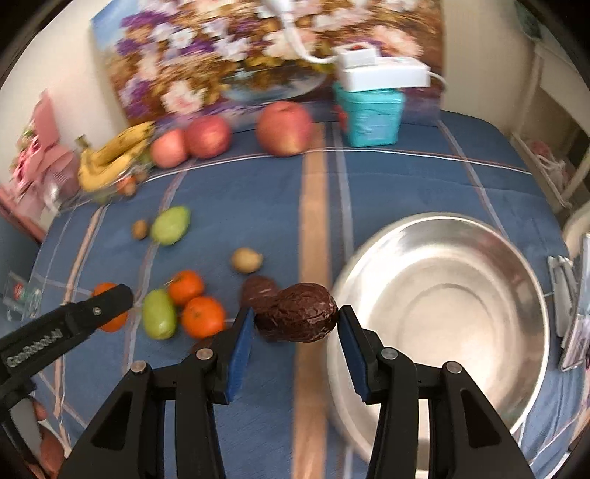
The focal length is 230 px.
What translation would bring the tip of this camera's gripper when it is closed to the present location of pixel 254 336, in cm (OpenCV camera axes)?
(-3.6, 3.7, 5.8)

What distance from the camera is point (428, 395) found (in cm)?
6.1

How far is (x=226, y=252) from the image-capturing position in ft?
0.759

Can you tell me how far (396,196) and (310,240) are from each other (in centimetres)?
10.9

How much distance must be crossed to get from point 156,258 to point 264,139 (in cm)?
20.6

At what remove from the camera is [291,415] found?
0.150m

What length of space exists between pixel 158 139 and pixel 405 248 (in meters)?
0.395

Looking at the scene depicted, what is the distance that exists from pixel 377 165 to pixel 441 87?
20.6 cm

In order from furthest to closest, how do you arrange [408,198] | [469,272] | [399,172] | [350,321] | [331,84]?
1. [331,84]
2. [399,172]
3. [408,198]
4. [469,272]
5. [350,321]

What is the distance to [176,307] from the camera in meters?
0.206

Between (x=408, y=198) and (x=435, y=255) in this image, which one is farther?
(x=408, y=198)

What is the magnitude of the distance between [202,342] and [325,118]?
0.357 m

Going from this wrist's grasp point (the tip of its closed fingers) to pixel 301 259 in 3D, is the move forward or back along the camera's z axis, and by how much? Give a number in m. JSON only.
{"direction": "forward", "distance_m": 0.084}

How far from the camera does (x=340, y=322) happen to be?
11.0 cm

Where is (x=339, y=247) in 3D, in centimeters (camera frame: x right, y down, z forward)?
(4.3, -0.5, 21.1)

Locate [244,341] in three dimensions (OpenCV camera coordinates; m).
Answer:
(-0.021, 0.038, 0.090)

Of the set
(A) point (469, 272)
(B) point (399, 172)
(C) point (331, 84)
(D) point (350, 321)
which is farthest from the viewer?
(C) point (331, 84)

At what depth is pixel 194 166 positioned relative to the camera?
1.042 feet

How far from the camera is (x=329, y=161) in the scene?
0.879ft

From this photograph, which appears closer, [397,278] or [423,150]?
[397,278]

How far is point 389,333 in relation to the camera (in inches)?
6.71

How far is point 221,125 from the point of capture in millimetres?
291

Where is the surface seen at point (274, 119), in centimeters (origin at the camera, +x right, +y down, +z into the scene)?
(-2.4, -16.6, 24.6)

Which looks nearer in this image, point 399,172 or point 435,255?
point 435,255

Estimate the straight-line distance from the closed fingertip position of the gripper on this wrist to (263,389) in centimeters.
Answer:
9.0

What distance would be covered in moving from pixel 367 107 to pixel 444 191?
0.453ft

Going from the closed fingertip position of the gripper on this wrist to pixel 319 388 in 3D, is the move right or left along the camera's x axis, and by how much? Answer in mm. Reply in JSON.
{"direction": "right", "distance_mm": 20}
